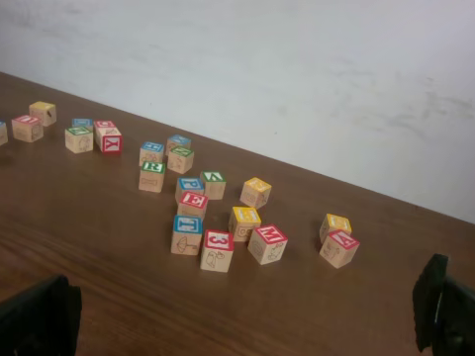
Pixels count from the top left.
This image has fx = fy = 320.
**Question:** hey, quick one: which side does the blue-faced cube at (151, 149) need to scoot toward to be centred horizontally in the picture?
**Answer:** right

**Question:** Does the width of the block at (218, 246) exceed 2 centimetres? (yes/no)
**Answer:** yes

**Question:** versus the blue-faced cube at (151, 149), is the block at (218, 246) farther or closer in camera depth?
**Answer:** closer

